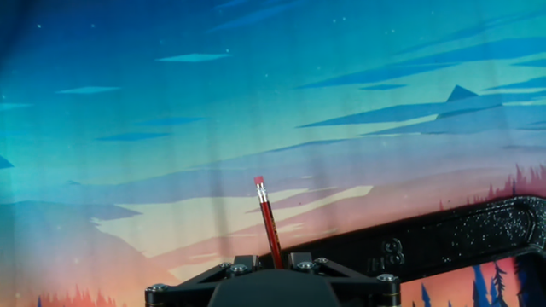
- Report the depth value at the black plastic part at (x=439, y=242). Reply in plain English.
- Roughly 0.309 metres.
